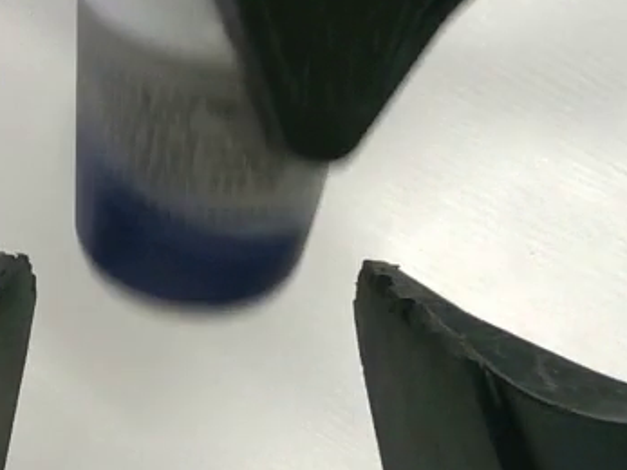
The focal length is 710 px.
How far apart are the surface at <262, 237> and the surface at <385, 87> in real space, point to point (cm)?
3.8 centimetres

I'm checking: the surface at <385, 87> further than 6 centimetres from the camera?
Yes

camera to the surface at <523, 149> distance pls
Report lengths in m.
0.329 metres

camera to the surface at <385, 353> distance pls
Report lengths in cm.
13.1 centimetres

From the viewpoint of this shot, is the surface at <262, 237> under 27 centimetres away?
Yes

